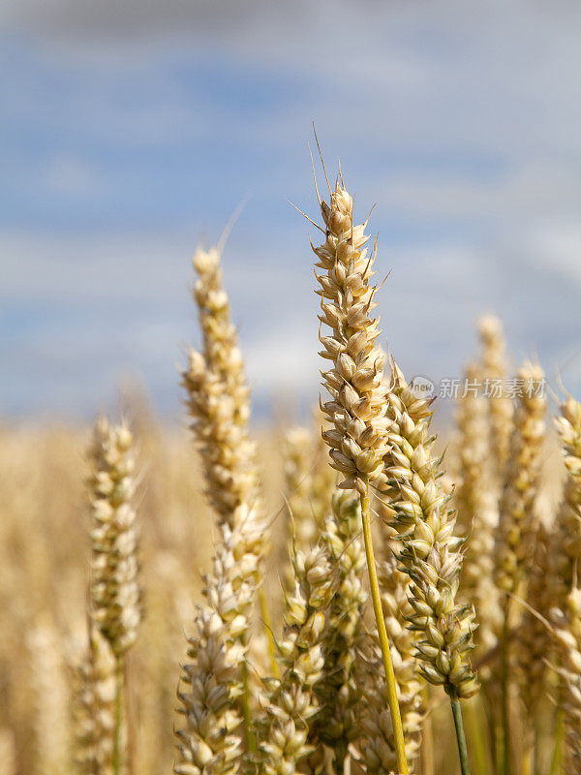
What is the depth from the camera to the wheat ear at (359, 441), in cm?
41.8
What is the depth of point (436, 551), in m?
0.42
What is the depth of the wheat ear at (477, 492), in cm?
68.8
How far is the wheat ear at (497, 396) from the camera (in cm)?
81.7
